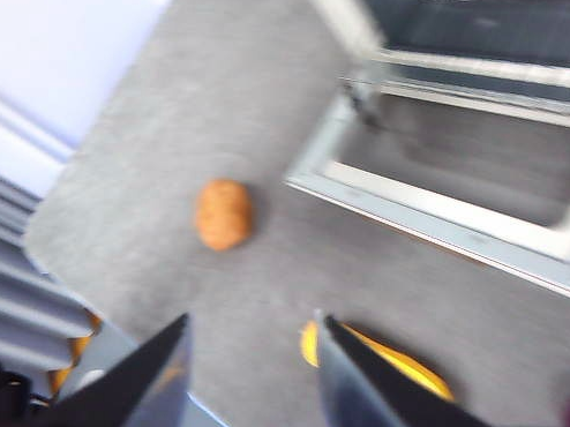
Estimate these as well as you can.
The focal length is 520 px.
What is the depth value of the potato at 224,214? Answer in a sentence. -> The camera sees the potato at 224,214 at a depth of 56.4 centimeters.
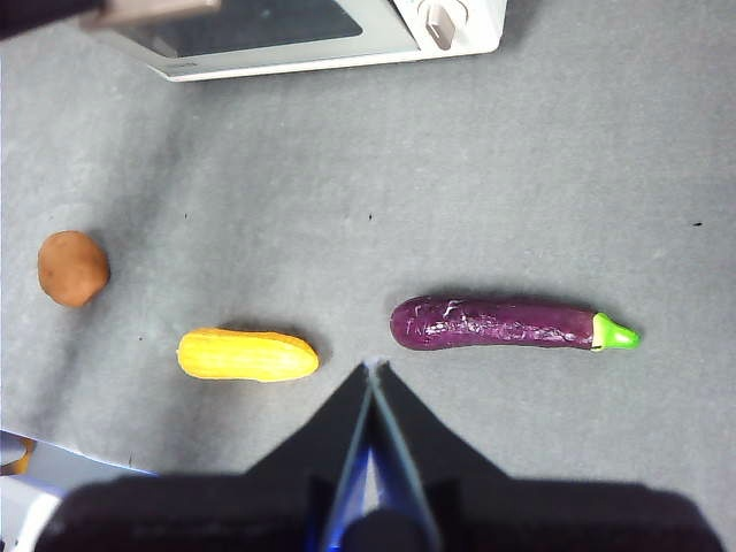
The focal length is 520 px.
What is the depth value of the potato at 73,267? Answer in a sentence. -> The camera sees the potato at 73,267 at a depth of 53.1 centimeters.
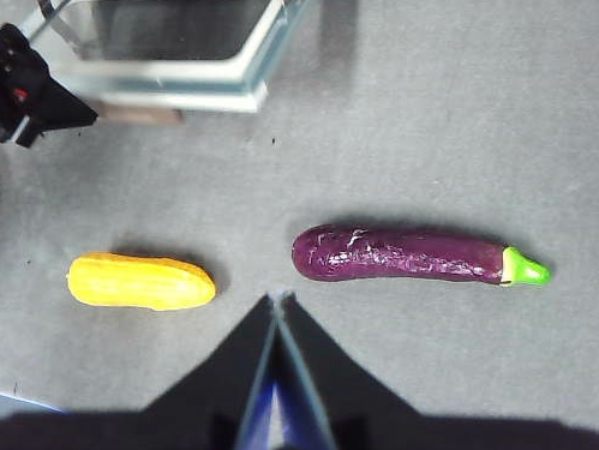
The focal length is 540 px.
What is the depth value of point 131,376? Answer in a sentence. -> The camera sees point 131,376 at a depth of 46.3 centimeters.
